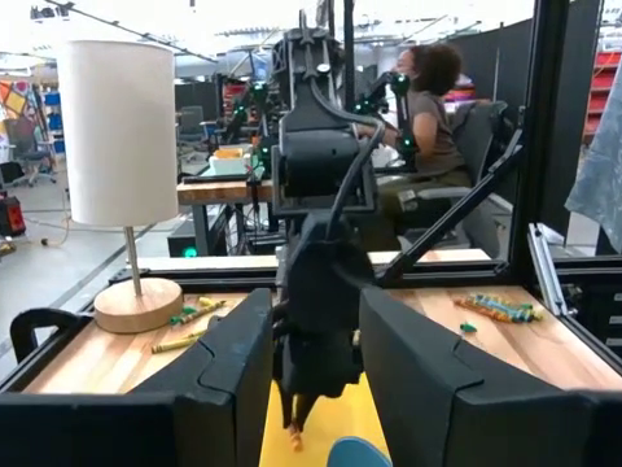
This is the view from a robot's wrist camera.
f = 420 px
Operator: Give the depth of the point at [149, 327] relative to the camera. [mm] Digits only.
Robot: 640
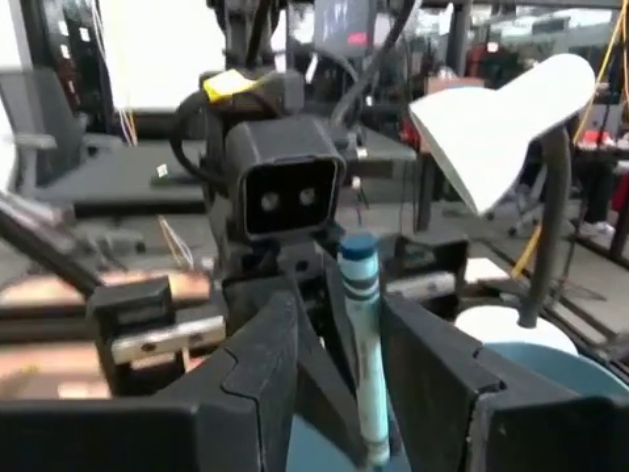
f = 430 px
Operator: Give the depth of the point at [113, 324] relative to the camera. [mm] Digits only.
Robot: 185
